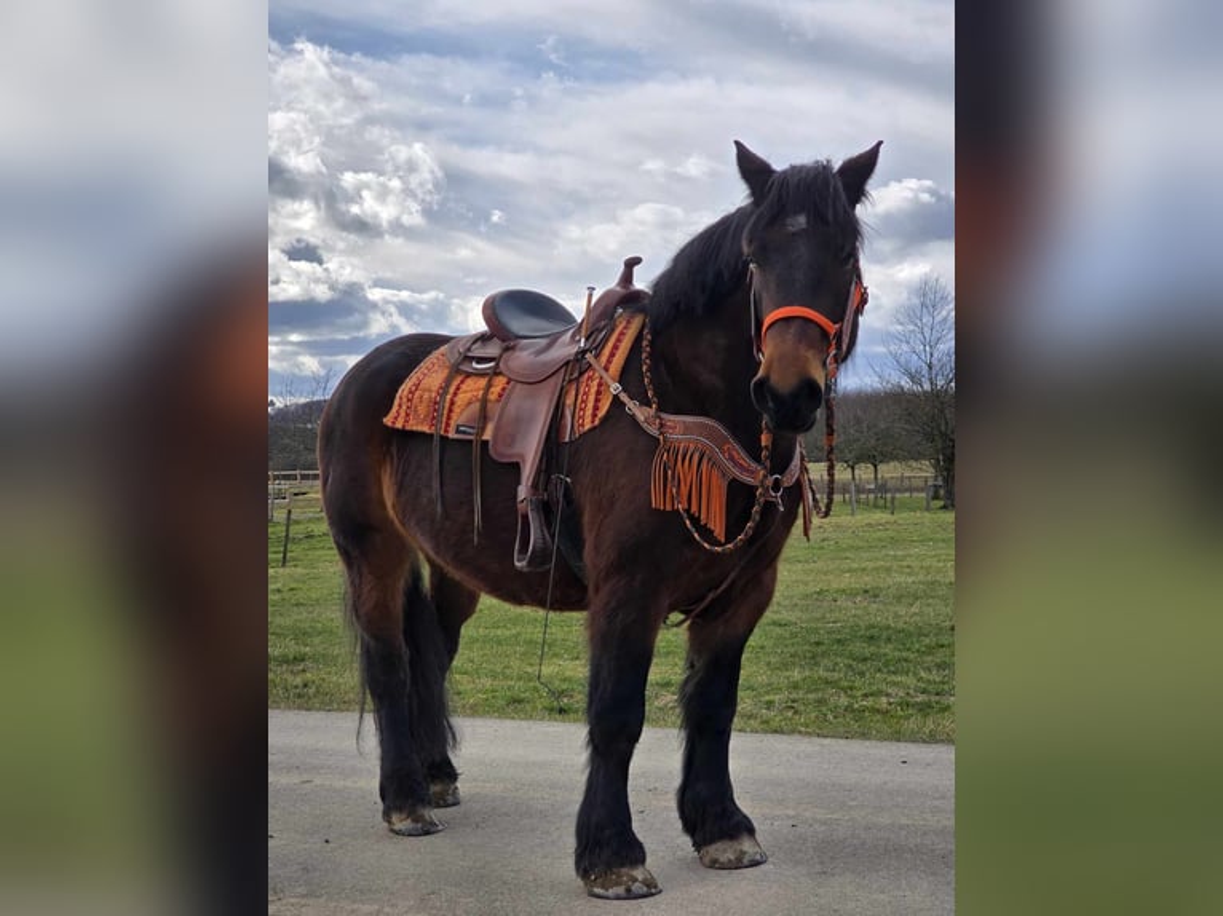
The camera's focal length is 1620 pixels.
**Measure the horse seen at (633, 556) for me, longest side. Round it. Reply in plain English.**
2.1 meters or so.

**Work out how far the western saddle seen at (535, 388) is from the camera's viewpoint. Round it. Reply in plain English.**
It's roughly 4.3 meters from the lens.

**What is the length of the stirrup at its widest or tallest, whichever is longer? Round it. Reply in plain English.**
I make the stirrup about 0.2 meters.

